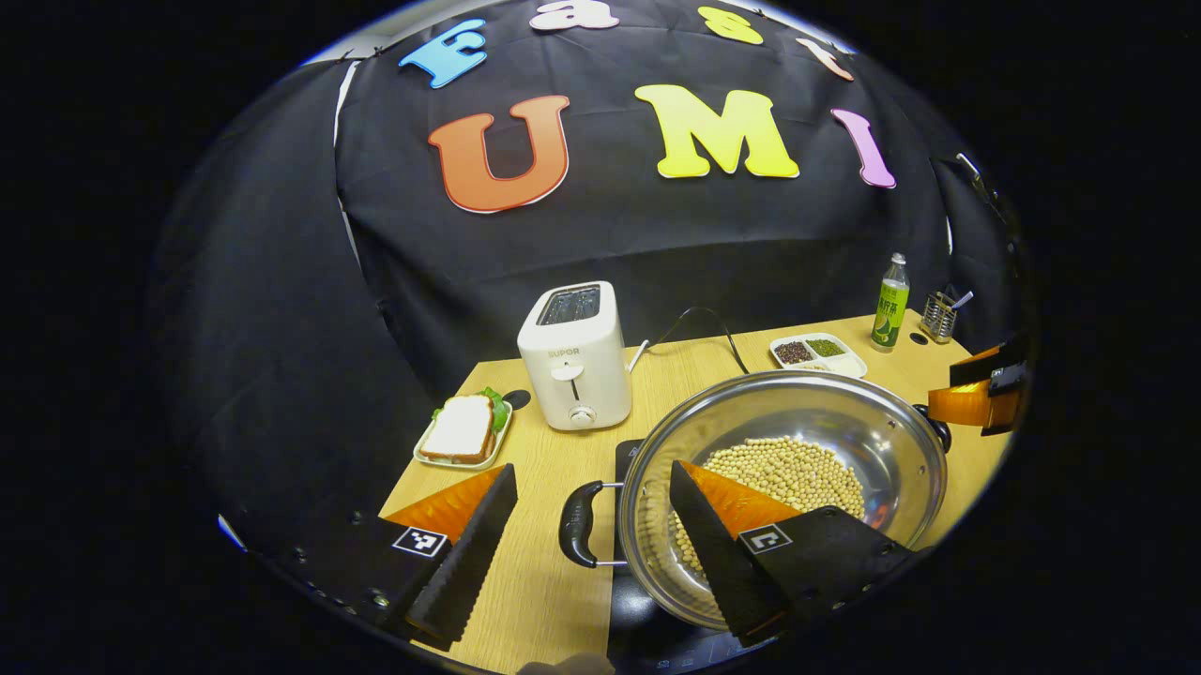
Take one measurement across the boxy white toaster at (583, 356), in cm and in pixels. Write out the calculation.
True size ≈ 11.3 cm
Edge pixels: (525, 366), (622, 350)
Size in pixels = √((622 − 525)² + (366 − 350)²) = 98 px
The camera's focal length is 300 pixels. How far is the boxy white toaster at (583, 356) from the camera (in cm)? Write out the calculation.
Distance = focal length × true size / size in pixels = 300 × 11.3 / 98 = 34.6 cm
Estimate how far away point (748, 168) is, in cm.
45.3
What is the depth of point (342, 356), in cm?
47.2
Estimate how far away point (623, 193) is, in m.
0.500
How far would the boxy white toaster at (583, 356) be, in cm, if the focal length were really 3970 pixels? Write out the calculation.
Distance = focal length × true size / size in pixels = 3970 × 11.3 / 98 = 457.8 cm
